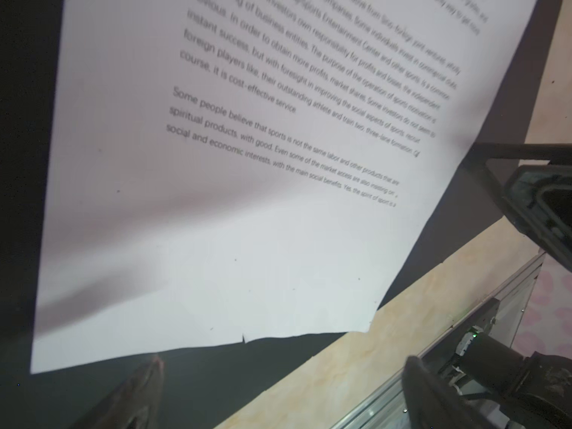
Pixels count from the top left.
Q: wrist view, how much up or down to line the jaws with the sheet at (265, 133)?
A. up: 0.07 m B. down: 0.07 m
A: A. up: 0.07 m
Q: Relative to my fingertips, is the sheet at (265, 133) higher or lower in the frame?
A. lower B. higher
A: B. higher
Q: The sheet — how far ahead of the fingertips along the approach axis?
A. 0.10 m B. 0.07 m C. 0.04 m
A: B. 0.07 m
